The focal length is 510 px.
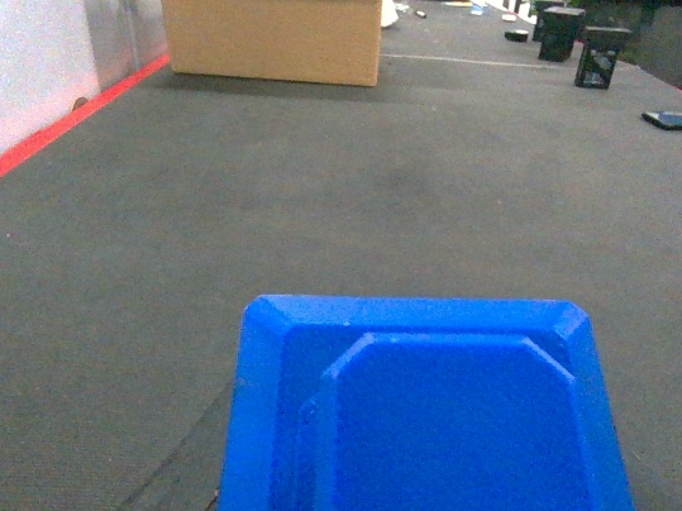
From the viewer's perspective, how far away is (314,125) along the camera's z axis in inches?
35.24

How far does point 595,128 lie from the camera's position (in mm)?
970

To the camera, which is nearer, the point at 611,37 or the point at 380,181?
the point at 380,181

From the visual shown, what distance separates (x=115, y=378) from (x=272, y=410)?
370 mm

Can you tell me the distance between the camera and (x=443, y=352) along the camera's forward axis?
63 mm

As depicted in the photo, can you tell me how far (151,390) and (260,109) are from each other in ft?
2.255

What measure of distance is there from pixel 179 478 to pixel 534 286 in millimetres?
492

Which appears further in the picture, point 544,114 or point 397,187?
point 544,114

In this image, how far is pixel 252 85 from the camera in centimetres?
109.0

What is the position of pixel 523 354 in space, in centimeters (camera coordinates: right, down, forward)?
(2.3, 1.3, 6.4)

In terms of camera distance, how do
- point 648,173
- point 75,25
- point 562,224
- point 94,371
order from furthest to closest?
1. point 75,25
2. point 648,173
3. point 562,224
4. point 94,371

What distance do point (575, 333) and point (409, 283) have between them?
1.433 feet

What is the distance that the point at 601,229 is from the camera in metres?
0.617

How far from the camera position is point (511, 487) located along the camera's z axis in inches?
2.39

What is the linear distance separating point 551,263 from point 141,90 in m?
0.861

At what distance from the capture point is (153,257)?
53.0cm

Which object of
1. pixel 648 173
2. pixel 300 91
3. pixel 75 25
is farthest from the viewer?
pixel 300 91

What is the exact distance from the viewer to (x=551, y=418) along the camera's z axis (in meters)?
0.062

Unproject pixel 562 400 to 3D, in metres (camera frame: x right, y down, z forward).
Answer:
(0.028, 0.018, 0.063)

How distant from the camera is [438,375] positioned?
0.063 meters

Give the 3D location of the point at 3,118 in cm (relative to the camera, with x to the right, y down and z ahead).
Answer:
(-49.2, -20.1, 75.0)

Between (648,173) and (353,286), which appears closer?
(353,286)

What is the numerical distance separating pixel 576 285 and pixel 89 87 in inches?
36.37
